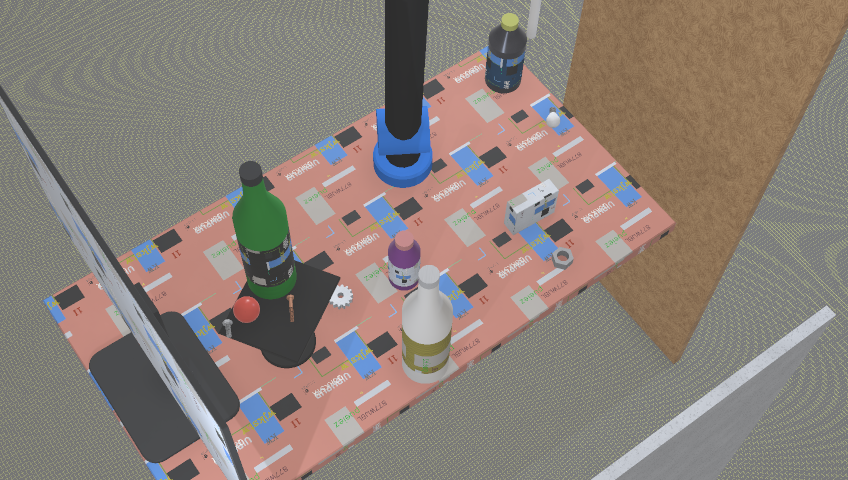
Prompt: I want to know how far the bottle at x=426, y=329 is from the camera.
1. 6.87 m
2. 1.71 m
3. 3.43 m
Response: 2

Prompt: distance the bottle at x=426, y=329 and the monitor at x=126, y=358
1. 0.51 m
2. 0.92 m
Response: 1

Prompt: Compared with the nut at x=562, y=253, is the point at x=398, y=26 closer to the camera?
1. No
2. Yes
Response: 2

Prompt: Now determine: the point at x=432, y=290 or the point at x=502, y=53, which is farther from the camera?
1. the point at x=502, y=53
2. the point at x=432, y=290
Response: 1

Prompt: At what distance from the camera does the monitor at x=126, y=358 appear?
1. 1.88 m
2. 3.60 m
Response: 1

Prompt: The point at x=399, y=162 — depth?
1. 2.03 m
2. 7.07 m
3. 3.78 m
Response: 1

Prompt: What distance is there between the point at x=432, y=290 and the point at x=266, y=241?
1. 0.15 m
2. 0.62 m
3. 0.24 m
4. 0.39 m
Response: 3

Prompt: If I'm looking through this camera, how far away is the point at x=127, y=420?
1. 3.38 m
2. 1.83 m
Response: 2

